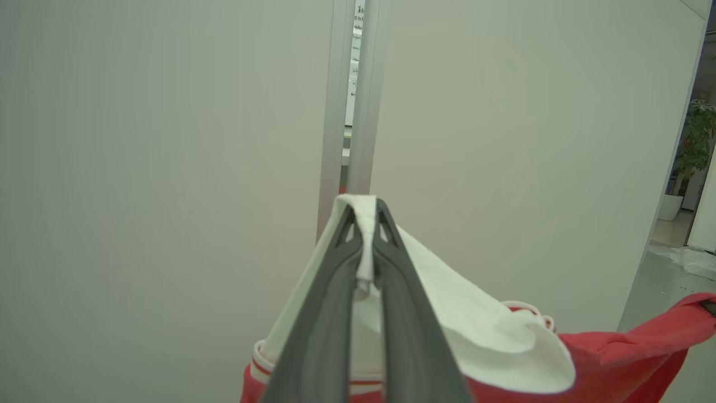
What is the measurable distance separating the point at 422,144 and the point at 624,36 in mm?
499

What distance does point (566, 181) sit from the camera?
555 mm

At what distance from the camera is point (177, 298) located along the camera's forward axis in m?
0.369

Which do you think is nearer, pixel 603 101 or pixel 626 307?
pixel 603 101

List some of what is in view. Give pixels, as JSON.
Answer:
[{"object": "garment", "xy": [481, 342]}]

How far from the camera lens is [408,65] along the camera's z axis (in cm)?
41.6

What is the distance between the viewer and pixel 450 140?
1.508 ft

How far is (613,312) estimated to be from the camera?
0.703 meters

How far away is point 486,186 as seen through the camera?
0.497 metres

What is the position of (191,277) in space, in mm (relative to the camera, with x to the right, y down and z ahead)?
(-229, 117, 370)

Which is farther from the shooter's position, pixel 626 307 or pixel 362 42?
pixel 626 307

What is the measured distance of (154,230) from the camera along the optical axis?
13.60 inches

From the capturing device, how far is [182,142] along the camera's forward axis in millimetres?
339

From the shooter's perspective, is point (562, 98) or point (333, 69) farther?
point (562, 98)

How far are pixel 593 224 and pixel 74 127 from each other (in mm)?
933

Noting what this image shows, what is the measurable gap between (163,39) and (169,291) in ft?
1.056

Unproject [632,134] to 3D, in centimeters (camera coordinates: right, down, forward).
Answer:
(61.9, -12.9, 58.7)

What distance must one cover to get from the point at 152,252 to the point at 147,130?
15.7 cm
